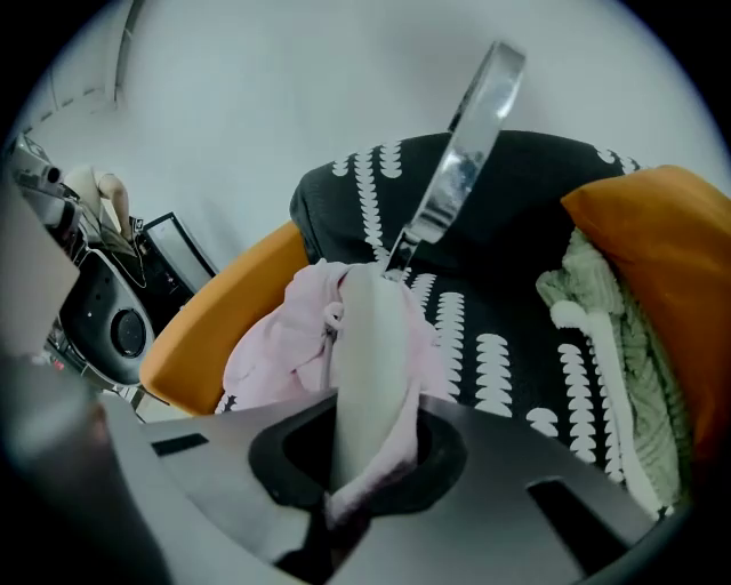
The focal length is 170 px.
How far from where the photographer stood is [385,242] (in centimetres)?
40.7

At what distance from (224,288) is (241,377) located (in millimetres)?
199

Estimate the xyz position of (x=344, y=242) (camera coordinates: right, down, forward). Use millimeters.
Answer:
(-51, -140, 462)

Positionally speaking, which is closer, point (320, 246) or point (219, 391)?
point (219, 391)

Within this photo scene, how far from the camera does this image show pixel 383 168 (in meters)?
0.324

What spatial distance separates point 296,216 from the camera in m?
0.473

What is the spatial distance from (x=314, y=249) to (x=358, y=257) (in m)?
0.139

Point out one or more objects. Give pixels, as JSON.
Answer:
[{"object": "plain light wall", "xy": [286, 90]}]

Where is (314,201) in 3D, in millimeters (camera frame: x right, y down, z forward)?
(-135, -259, 441)

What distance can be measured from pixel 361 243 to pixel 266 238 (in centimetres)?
27.9

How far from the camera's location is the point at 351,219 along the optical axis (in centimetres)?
41.9

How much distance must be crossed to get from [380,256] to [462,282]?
0.210 m

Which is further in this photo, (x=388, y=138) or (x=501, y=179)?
(x=388, y=138)

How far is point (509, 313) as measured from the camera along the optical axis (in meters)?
0.233

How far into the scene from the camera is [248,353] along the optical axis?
307 mm

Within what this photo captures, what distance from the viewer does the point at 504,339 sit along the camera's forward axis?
0.201 m

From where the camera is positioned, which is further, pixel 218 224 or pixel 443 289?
pixel 218 224

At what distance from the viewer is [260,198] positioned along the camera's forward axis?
0.586 m
